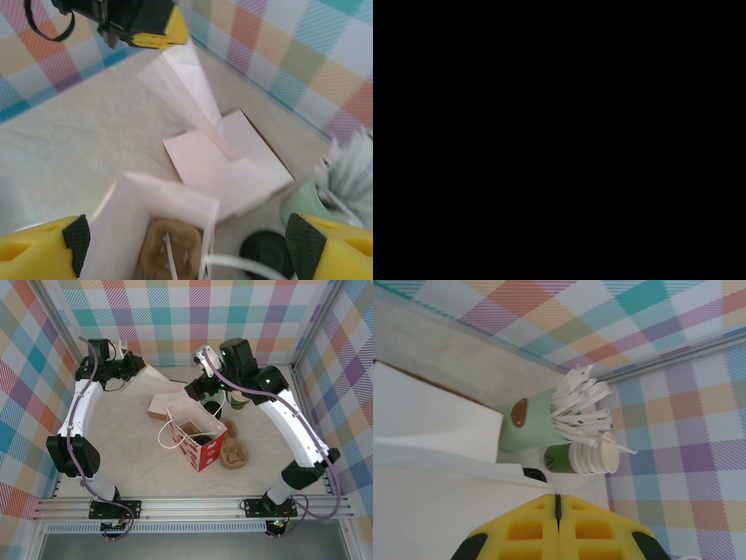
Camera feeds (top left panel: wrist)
Does the takeout coffee at 267,249 appear on the left or right relative to the tool tip? right
Please report the distance between the fingertips and the white napkin at 186,76. 234 millimetres
I want to know how far the takeout coffee at 267,249 is from the camera. 405 millimetres
